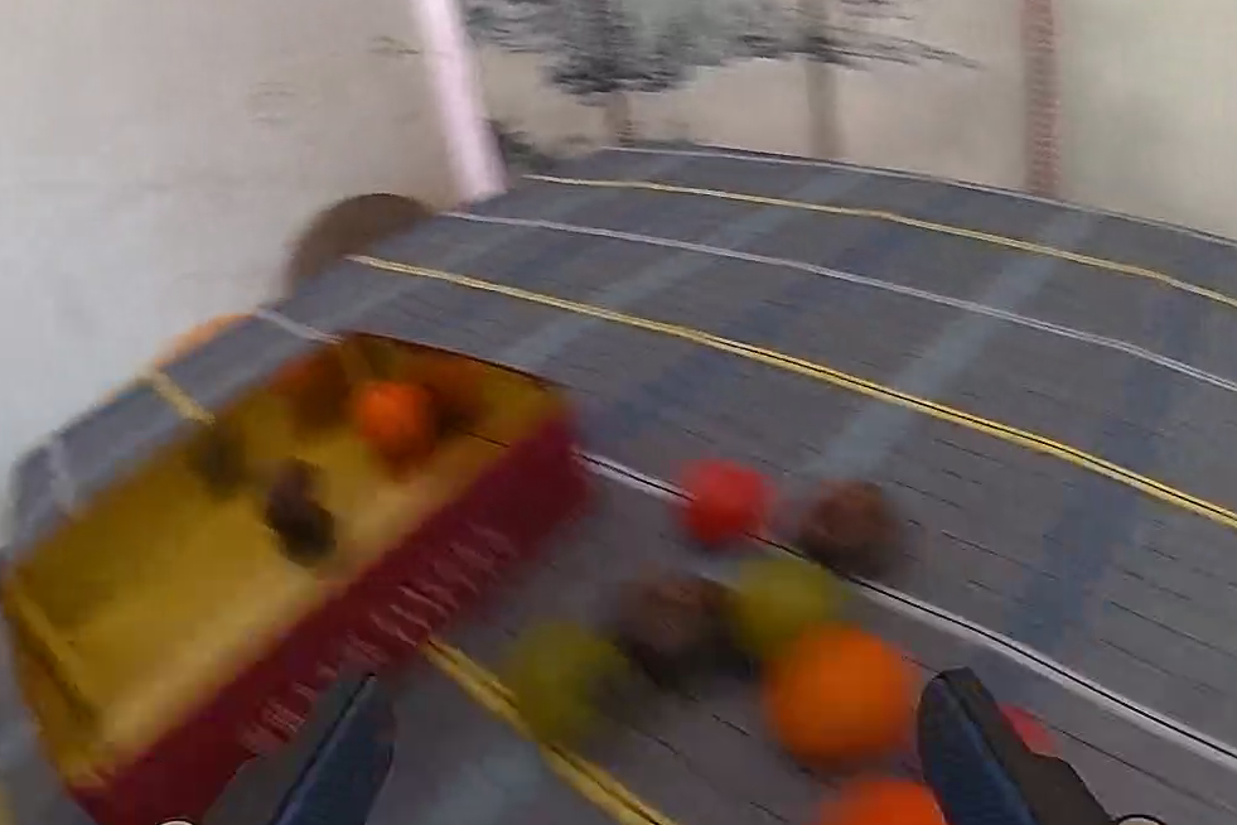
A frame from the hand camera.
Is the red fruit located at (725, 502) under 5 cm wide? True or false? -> True
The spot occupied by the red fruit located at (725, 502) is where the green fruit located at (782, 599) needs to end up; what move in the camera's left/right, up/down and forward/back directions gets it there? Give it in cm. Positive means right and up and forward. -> [-1.2, 2.6, 4.9]
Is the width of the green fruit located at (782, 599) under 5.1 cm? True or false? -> True
